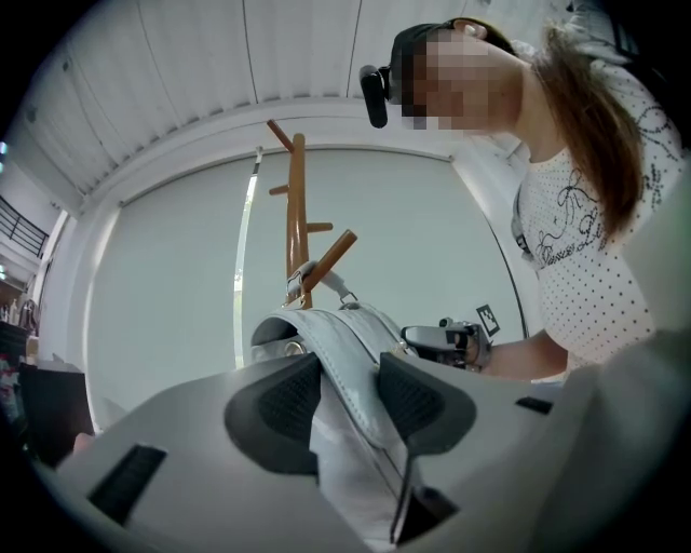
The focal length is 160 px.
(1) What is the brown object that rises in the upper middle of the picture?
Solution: A wooden coat stand
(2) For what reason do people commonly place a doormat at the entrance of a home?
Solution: People place a doormat there so that dirt and moisture can be wiped from shoes before entering.
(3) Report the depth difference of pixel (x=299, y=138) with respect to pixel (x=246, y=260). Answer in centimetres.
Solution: Around -39.1 centimeters
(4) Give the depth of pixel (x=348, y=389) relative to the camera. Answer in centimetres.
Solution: Around 8.3 centimeters
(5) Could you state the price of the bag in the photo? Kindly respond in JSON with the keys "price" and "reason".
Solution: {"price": null, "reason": "The price of the bag cannot be determined from the photo."}
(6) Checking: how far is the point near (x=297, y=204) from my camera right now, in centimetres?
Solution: Around 25.9 centimeters
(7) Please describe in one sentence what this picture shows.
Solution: A wide-angle view from a gripper shows its jaws around part of a pale bag that hangs from a wooden stand, while a person in a dotted top and a cap stands to the right.
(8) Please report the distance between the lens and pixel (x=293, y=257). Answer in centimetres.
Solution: Around 21.5 centimeters
